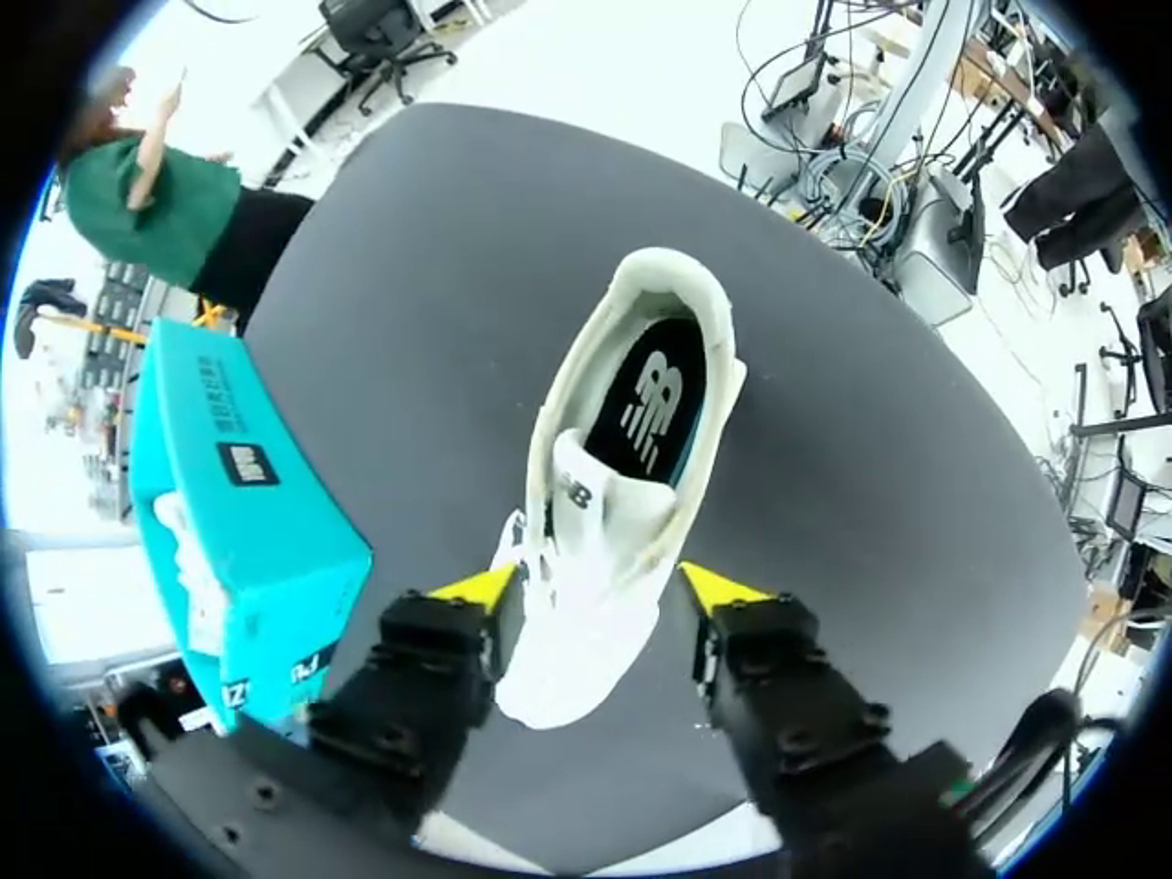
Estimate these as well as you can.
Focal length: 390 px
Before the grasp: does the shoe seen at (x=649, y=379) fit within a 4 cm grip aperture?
No.

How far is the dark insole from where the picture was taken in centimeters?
Around 19.6 cm.

